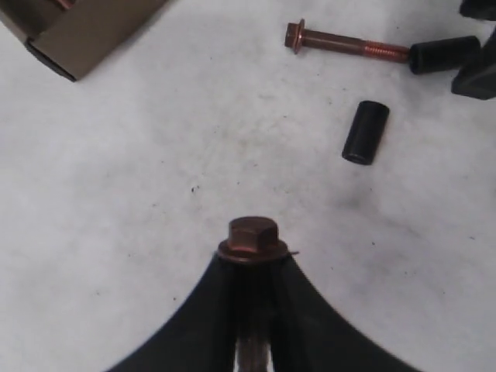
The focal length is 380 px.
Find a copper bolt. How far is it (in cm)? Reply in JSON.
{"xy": [298, 36], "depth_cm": 22.5}
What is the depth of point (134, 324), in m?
0.222
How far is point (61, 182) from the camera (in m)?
0.237
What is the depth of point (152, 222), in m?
0.229
